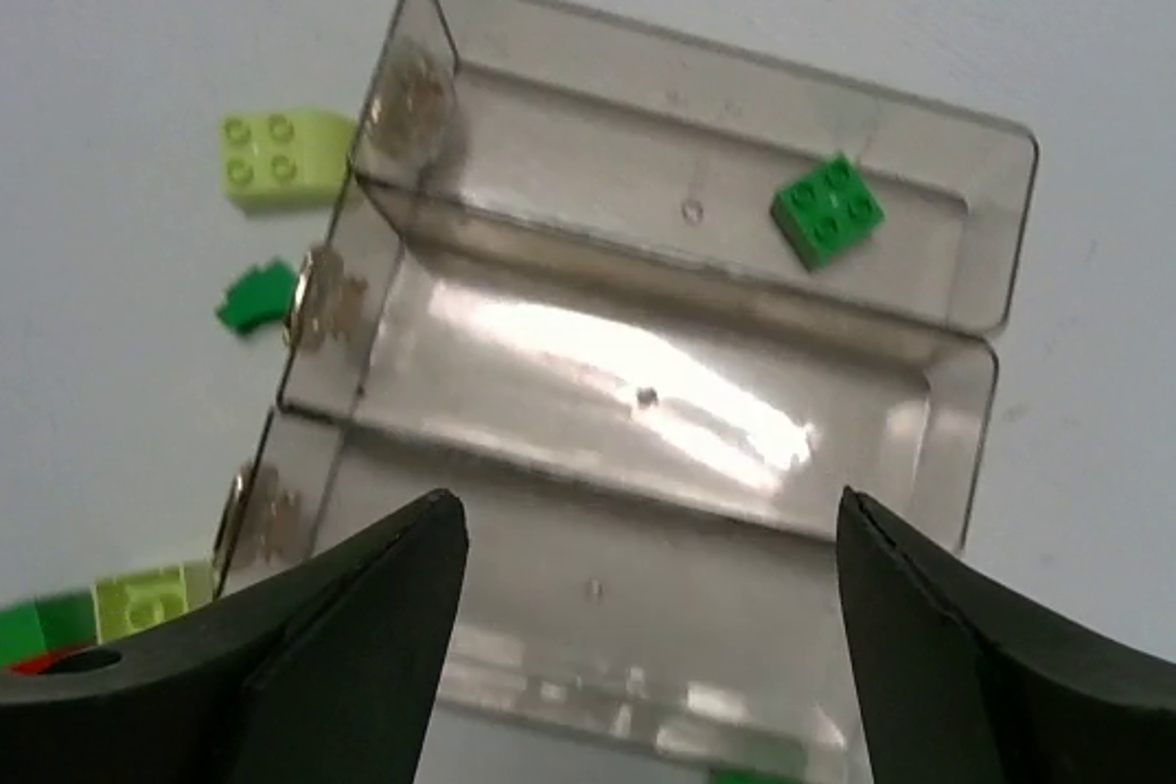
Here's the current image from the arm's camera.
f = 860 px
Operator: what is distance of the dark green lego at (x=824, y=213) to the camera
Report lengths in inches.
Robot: approximately 13.2 in
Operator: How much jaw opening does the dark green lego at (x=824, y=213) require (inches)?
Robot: approximately 1.4 in
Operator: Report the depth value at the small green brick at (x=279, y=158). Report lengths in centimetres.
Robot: approximately 32.1 cm
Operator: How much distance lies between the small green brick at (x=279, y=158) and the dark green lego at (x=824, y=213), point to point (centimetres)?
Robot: approximately 20.9 cm
